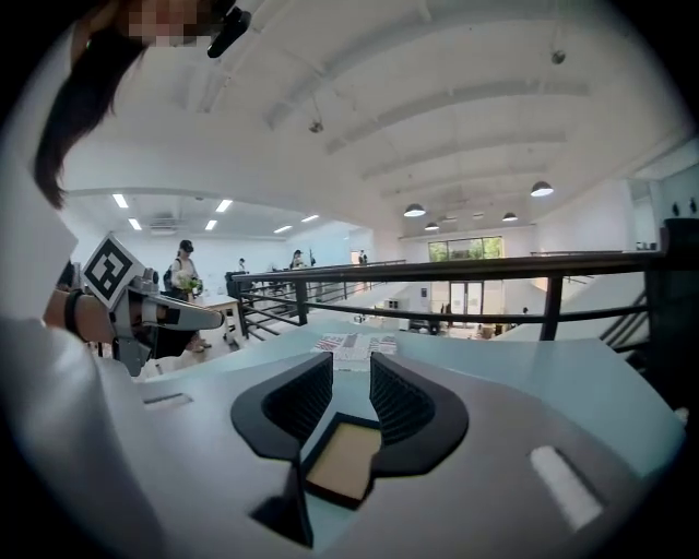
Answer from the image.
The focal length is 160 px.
What distance is the surface at <295, 313> from the camera at (m)?
Answer:
3.22 metres.
Could you estimate how far the surface at <277, 139> is from the camera (m)?
Answer:
Approximately 2.31 metres.
How far off is the surface at <386, 159> from whoever took this picture (m)?
Answer:
Approximately 3.43 metres.
